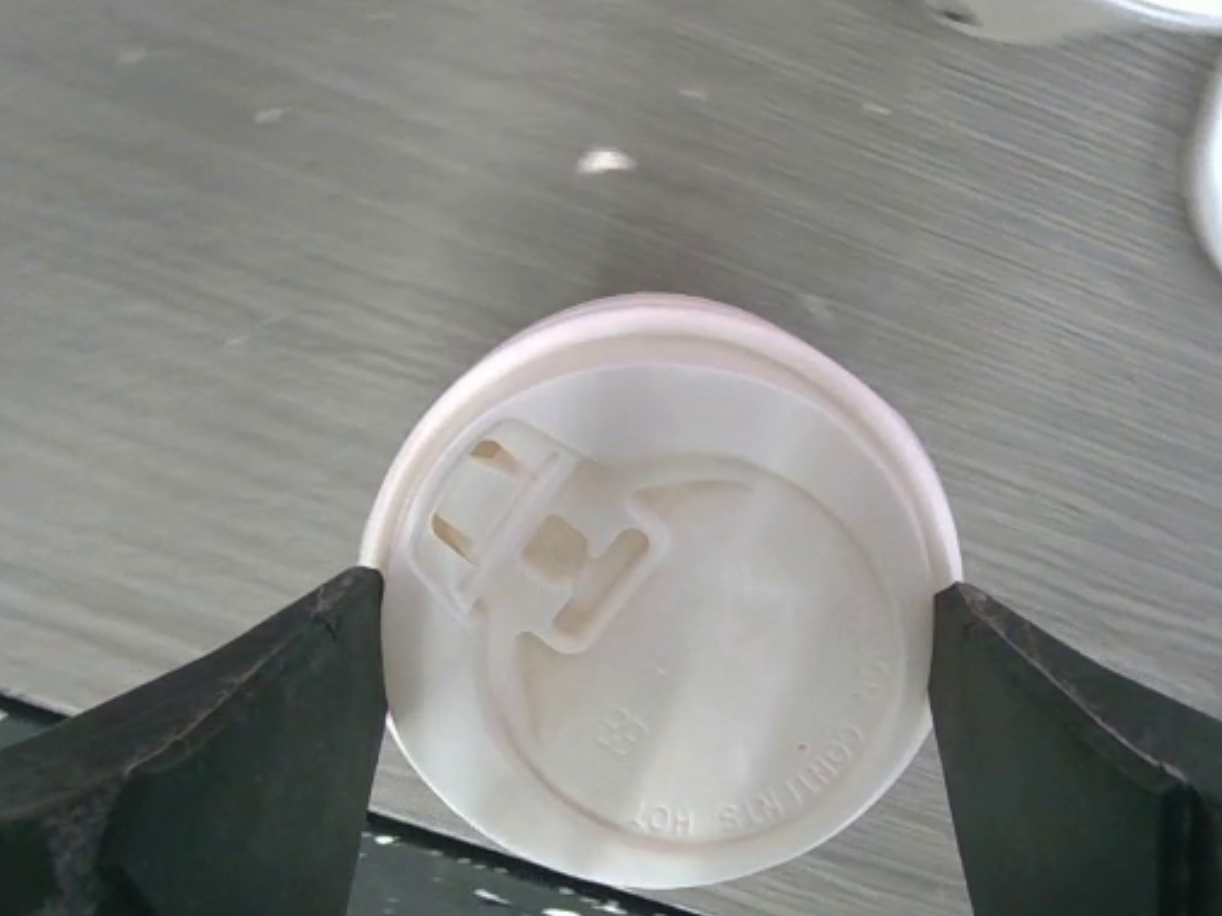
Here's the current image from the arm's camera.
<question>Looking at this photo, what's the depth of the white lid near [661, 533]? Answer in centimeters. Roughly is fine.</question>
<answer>It's 14 cm away.</answer>
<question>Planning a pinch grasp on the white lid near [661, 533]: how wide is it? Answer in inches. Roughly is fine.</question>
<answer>Somewhere near 3 in.</answer>
